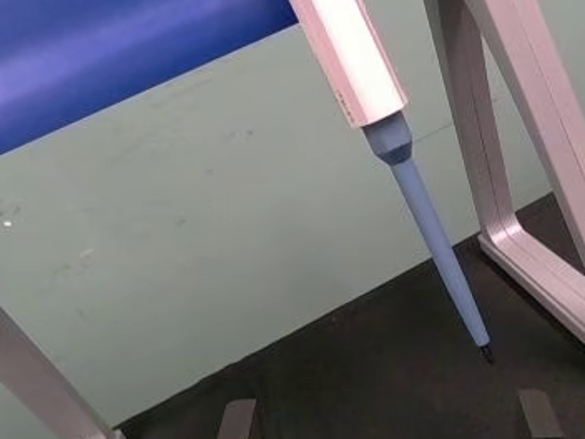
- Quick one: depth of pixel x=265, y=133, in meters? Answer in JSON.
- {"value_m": 0.667}
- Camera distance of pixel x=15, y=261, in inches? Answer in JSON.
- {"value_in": 26.4}
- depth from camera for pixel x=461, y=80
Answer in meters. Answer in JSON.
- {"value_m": 0.314}
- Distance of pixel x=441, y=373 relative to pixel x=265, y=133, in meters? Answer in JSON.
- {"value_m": 0.386}
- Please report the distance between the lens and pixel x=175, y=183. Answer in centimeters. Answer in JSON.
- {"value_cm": 66.8}
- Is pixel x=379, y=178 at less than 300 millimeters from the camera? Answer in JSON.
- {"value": false}
